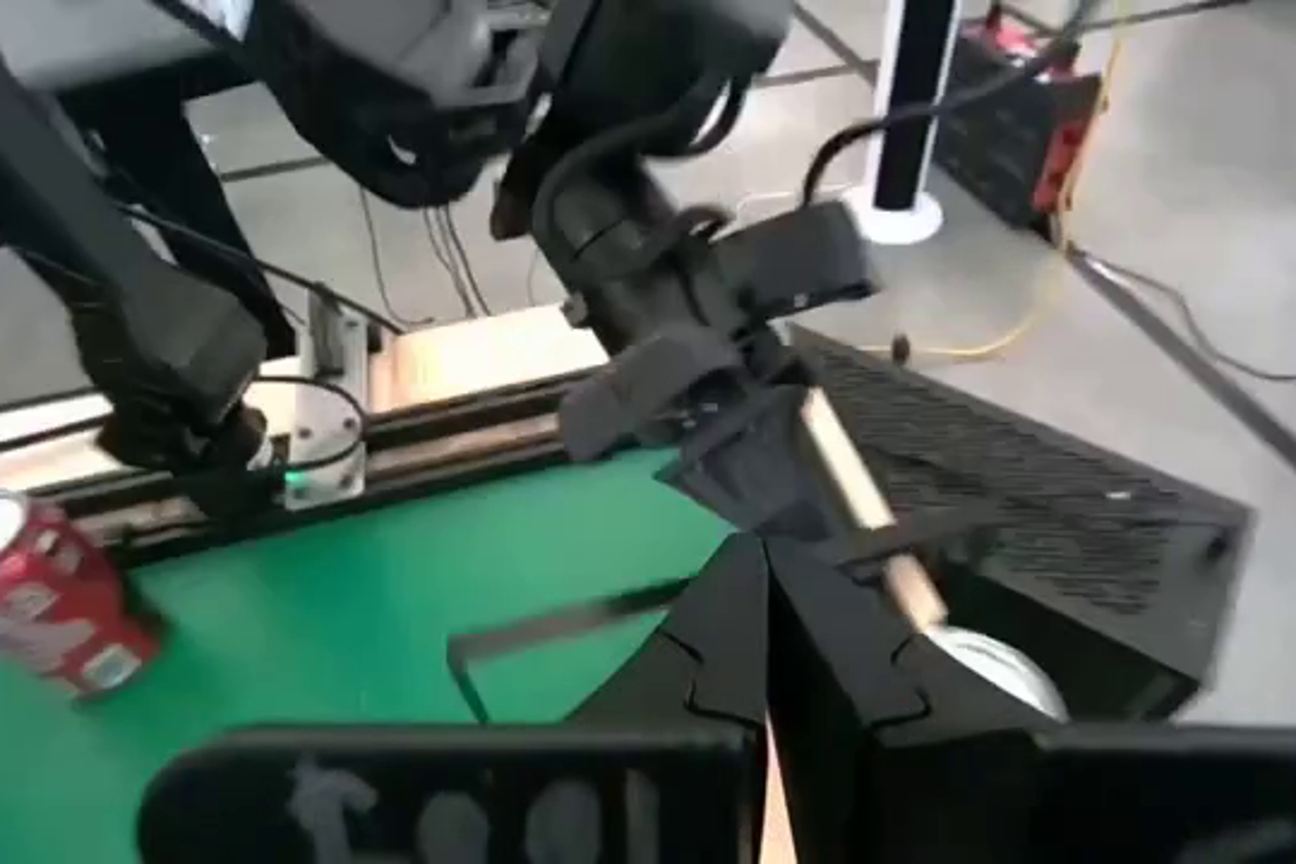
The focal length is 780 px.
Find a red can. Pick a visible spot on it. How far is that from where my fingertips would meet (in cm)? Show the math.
Where the fingertips would meet: at (761, 569), depth: about 10.9 cm
Red can: at (15, 577), depth: about 36.4 cm
Ahead = object depth - fingertip depth = 36.4 - 10.9 = 25.5 cm
Right of the fingertips: about -32.9 cm
Down from the fingertips: about 4.8 cm
Total distance = sqrt(ahead^2 + right^2 + down^2) = sqrt(25.5^2 + (-32.9)^2 + 4.8^2) = 41.9 cm
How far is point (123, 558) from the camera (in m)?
0.49
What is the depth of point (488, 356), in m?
0.61
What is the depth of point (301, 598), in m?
0.48
